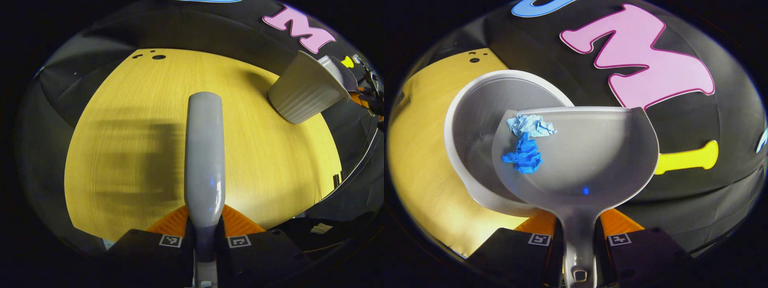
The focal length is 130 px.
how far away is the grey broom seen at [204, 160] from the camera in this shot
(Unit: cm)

10.1

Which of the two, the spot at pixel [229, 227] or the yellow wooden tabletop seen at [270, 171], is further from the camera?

yellow wooden tabletop seen at [270, 171]

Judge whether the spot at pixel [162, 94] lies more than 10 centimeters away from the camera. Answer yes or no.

yes

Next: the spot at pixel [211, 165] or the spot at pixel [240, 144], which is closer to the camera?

spot at pixel [211, 165]

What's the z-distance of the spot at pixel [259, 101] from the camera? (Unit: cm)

29.5

